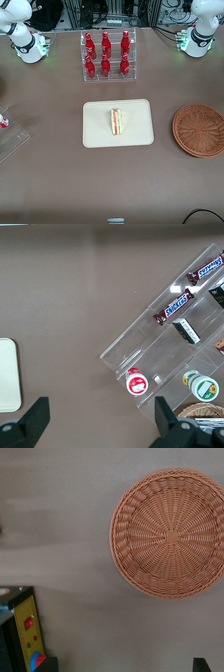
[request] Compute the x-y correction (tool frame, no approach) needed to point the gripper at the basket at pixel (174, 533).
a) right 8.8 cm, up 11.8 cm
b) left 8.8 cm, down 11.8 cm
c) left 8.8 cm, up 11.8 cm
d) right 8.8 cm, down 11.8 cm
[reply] a)
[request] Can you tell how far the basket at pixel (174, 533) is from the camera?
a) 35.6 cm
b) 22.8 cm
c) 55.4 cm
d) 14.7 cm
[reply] c)
